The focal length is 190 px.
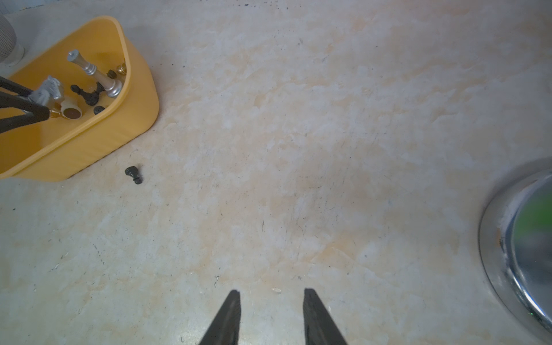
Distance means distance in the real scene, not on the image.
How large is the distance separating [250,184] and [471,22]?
0.317 m

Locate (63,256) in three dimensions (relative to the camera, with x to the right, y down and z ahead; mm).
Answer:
(-303, 102, 278)

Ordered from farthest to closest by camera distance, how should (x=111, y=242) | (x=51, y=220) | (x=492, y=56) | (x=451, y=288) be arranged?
(x=51, y=220), (x=111, y=242), (x=492, y=56), (x=451, y=288)

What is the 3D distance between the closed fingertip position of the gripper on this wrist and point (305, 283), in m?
0.125

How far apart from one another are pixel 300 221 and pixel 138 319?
22.6cm

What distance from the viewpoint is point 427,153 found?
0.677 feet

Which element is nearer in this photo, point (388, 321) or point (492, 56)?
point (388, 321)

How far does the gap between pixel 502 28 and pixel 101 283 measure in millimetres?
566

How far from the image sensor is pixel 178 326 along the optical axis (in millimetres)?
222

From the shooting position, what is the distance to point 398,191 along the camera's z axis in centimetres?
20.4

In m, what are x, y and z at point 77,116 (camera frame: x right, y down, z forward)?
(-0.329, -0.101, 0.326)

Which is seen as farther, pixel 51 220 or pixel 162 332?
pixel 51 220

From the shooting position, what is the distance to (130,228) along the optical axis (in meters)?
0.264

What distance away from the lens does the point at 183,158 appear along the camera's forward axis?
27.0cm

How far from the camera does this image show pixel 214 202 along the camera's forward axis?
246mm

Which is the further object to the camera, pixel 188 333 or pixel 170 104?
pixel 170 104

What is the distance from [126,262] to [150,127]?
7.04 inches

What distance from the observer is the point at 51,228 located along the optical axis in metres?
0.294

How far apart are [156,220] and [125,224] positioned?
0.050 metres

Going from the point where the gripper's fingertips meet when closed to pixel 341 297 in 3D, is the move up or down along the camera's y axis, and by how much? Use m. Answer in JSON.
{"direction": "down", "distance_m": 0.060}

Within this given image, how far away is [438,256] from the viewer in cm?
18.5

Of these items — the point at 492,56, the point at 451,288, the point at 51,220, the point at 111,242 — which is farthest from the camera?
the point at 51,220

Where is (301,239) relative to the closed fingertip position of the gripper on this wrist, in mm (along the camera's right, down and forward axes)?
(31, 11, 119)

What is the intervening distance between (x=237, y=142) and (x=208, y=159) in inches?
1.75

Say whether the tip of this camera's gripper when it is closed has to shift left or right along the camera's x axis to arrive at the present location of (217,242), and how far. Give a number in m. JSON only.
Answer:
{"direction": "left", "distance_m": 0.067}

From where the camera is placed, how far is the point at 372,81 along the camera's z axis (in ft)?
0.776

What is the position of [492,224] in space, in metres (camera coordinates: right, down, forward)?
(0.207, 0.038, 0.181)
